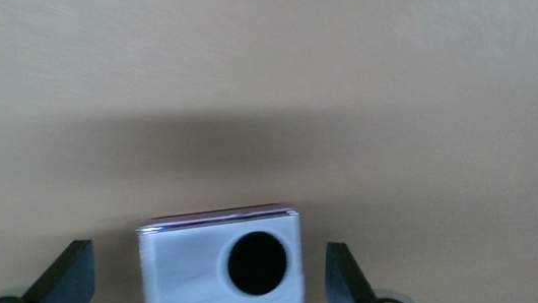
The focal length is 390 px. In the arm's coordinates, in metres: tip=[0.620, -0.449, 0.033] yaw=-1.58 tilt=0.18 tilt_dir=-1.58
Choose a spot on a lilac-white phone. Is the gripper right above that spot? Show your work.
Lilac-white phone: at (203, 282)
Where the gripper would land: (208, 240)
Error right in the image: about -0.003 m
Error up in the image: about -0.019 m
Image right, in the arm's axes = (cos(yaw), sin(yaw)) = (cos(-1.58), sin(-1.58)) = (-0.009, -1.000)
Image up, in the arm's axes = (-sin(yaw), cos(yaw)) = (1.000, -0.009)
Move = error right * image right + error up * image up = -0.003 * (-0.009, -1.000) + (-0.019) * (1.000, -0.009) = (-0.019, 0.003) m
Goal = tip + move = (0.620, -0.449) + (-0.019, 0.003) = (0.601, -0.446) m
Distance to move = sqrt((-0.019)^2 + 0.003^2) = 0.019 m
Lined up (within 0.02 m)? 0.019 < 0.02, so yes
